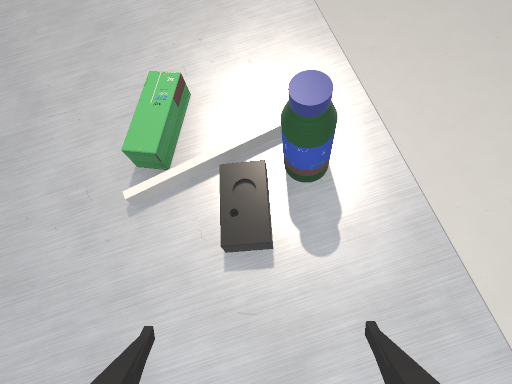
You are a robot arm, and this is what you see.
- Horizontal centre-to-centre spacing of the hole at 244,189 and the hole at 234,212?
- approximately 23 millimeters
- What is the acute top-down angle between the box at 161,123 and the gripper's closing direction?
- approximately 80°
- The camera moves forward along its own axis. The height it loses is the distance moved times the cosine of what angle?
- approximately 23°
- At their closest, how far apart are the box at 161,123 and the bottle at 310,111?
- approximately 116 millimeters
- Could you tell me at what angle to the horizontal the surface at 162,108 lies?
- approximately 1°
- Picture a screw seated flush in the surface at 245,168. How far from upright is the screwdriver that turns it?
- approximately 0°
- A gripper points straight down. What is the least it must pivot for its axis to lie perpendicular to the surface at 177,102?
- approximately 89°
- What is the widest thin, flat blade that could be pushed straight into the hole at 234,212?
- approximately 8 millimeters
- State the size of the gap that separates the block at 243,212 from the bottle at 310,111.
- approximately 17 millimeters
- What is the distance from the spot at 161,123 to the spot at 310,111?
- approximately 159 millimeters
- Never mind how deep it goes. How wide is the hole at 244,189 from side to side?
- approximately 21 millimeters
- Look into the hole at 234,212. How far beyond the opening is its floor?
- approximately 7 millimeters
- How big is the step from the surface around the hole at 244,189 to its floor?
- approximately 4 millimeters
